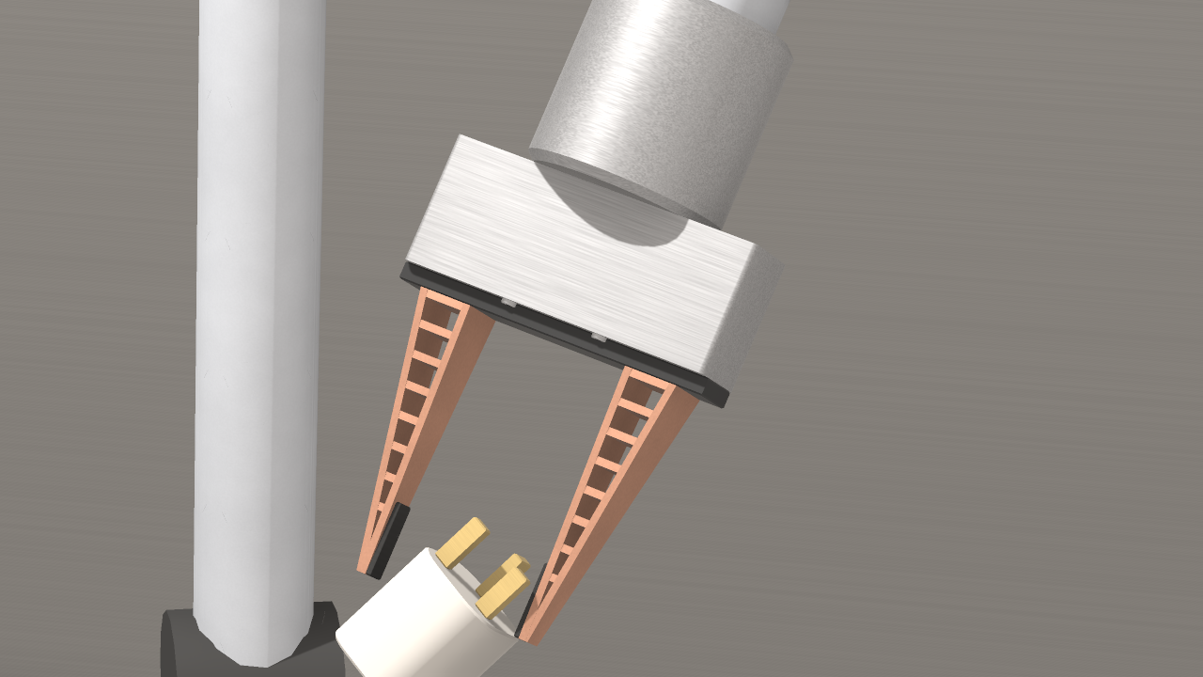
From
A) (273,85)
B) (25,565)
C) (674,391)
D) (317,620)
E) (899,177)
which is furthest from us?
(25,565)

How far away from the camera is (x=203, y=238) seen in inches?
76.77

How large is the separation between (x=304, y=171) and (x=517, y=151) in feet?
1.55

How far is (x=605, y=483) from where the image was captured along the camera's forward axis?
154.7 cm

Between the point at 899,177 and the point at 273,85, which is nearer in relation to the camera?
the point at 273,85

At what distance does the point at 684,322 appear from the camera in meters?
1.53

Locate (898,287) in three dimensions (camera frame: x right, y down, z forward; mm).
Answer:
(145, -25, 2374)

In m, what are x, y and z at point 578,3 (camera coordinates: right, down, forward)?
(-0.011, -0.163, 2.374)

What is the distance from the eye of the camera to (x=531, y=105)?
7.853ft

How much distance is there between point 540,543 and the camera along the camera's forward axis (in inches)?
96.56

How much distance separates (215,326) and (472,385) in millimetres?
489

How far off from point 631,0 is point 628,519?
0.92 metres

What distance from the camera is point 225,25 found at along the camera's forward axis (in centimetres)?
190.3

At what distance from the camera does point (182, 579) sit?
98.57 inches

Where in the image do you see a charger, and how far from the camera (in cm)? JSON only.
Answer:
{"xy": [437, 615], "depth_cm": 153.0}

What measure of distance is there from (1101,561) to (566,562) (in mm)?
892

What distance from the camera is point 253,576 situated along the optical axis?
6.560ft

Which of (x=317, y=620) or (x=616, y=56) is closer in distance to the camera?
(x=616, y=56)
